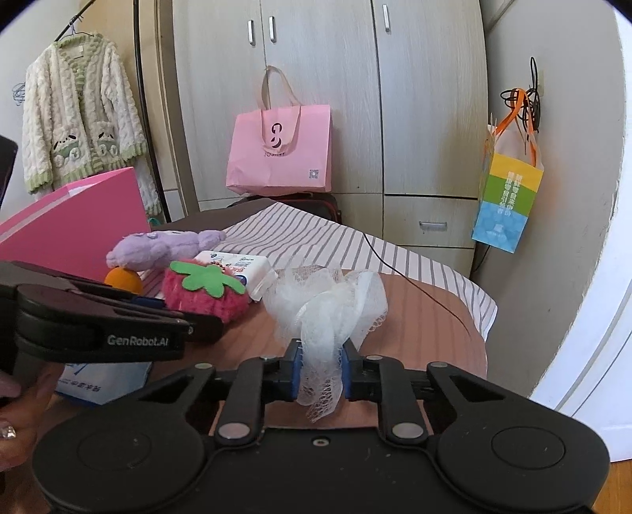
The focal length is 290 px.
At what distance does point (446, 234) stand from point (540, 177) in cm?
58.0

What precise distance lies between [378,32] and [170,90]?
0.886 m

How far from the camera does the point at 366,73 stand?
72.4 cm

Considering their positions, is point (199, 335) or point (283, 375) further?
point (199, 335)

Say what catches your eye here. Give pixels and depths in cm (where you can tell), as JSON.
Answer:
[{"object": "white mesh bath pouf", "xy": [328, 304]}, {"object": "black cable", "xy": [399, 273]}, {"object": "strawberry", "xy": [205, 292], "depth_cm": 19.0}]

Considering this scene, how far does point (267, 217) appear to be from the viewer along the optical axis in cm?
42.7

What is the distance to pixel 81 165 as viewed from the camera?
0.770 meters

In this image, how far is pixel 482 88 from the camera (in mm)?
664

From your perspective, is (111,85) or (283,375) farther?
(111,85)

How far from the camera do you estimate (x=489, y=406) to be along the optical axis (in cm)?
6.1

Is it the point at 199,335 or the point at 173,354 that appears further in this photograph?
the point at 199,335

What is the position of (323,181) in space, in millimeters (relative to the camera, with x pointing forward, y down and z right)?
(771, -266, 10)

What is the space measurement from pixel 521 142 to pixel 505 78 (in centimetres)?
34.3

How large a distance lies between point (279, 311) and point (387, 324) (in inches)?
3.68

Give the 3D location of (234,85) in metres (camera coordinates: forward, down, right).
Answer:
(0.801, -0.648, -0.283)

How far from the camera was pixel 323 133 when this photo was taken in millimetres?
751

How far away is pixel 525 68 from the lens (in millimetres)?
424

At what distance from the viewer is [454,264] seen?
102.3 centimetres
